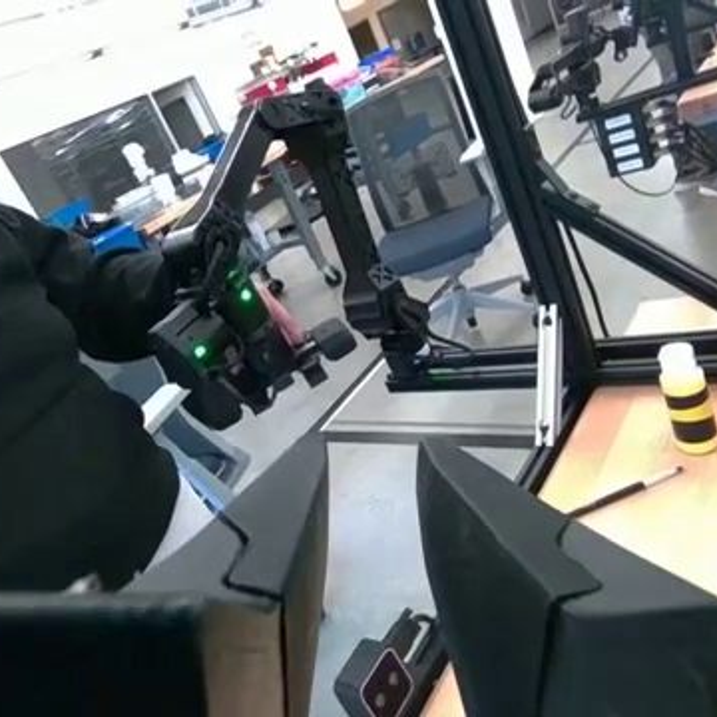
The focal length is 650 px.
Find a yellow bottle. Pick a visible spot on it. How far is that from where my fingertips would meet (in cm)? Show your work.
Where the fingertips would meet: pixel (380, 463), depth ≈ 10.9 cm
Yellow bottle: pixel (686, 389), depth ≈ 54.2 cm
Ahead = object depth − fingertip depth = 54.2 − 10.9 = 43.3 cm
Right of the fingertips ≈ 30.0 cm
Down from the fingertips ≈ 1.2 cm
Distance = √(ahead² + right² + down²) = √(43.3² + 30.0² + 1.2²) = 52.7 cm
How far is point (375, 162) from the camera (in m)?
3.05
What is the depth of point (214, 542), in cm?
6.9
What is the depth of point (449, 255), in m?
2.65
